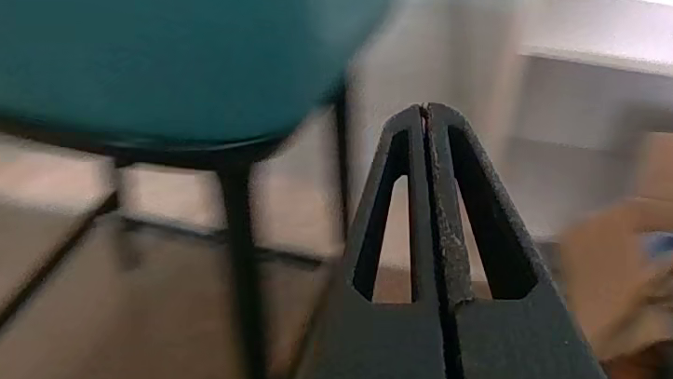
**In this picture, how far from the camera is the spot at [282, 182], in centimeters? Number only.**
128.0

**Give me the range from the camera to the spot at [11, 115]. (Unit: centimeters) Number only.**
40.1

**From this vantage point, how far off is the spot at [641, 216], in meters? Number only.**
0.918

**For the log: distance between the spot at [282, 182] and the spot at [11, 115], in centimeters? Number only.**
88.5

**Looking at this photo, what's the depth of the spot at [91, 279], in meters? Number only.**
1.031

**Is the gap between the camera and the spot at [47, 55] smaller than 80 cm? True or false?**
True

